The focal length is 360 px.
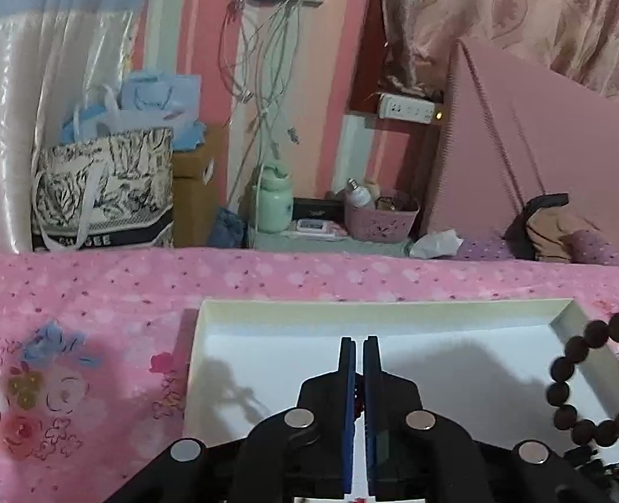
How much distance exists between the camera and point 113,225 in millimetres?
500

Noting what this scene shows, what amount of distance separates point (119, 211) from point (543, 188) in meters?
1.080

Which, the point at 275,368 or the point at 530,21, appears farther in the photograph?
the point at 530,21

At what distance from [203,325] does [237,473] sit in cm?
17.9

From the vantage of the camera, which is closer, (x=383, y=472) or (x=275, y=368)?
(x=383, y=472)

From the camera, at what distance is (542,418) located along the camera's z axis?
208 mm

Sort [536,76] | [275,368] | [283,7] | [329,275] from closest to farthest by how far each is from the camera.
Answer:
[275,368] → [329,275] → [283,7] → [536,76]

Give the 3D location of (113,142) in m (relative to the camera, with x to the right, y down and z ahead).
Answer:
(-0.300, -0.162, 0.473)

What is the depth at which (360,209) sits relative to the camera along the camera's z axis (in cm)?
93.5

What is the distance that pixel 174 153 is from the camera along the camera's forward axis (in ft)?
2.101

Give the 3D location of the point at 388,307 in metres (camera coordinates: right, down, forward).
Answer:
(0.057, 0.040, 0.256)

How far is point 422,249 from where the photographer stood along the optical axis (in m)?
0.893

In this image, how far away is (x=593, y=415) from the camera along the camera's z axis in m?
0.207

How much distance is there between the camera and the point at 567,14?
705 mm

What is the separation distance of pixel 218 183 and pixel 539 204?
3.002 feet

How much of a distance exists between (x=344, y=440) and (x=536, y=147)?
106.5 centimetres

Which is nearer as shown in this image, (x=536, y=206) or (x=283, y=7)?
(x=283, y=7)

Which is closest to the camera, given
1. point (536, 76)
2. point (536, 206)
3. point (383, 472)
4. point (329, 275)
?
point (383, 472)

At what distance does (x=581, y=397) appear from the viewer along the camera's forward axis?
22.3 centimetres

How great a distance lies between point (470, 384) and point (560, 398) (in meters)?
0.071

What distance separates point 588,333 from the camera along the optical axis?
0.167 metres

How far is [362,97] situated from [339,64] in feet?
0.350

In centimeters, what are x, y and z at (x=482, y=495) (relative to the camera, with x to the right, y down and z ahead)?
(2.9, 4.4, 4.8)
